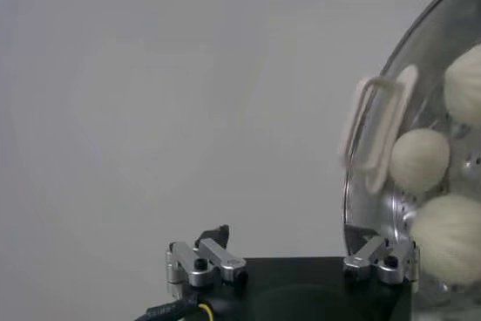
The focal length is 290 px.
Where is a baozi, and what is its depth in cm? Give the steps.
Location: (455, 237)
Endpoints: (436, 279), (472, 200)
Span in the image = sqrt((472 - 436)^2 + (279 - 200)^2) = 87 px
Physical span ≈ 7.5 cm
Distance from the camera = focal length * physical span / span in the image = 290 * 7.5 / 87 = 25.0 cm
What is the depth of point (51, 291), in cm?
58.9
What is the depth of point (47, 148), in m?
0.572
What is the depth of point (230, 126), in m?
0.589
